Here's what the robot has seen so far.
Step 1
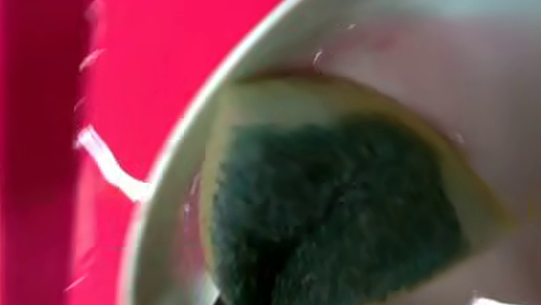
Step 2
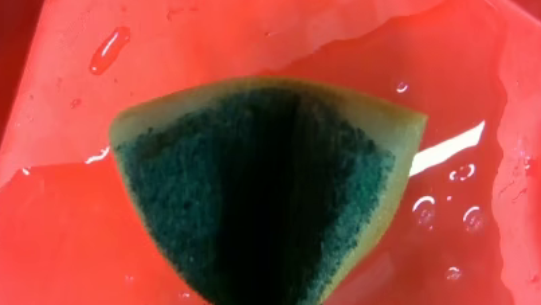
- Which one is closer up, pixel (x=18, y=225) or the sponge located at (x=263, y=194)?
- The sponge located at (x=263, y=194).
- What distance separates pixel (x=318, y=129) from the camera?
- 7.5 cm.
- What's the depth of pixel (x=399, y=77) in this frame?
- 14.9 cm.
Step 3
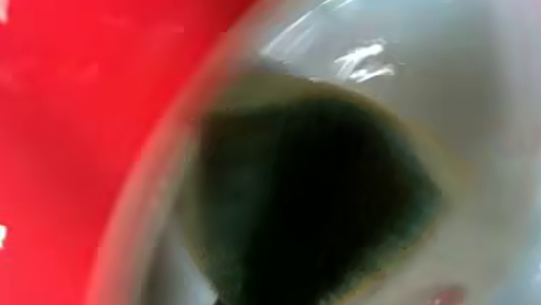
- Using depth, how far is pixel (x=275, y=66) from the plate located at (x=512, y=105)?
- 7.8 cm.
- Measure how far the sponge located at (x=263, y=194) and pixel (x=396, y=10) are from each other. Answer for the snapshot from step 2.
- 9.6 cm.
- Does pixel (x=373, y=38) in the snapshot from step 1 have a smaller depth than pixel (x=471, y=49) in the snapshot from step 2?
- Yep.
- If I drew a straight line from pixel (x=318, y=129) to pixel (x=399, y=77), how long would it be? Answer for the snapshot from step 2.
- 8.5 cm.
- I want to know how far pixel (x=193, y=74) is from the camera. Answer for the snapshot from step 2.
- 12.8 cm.
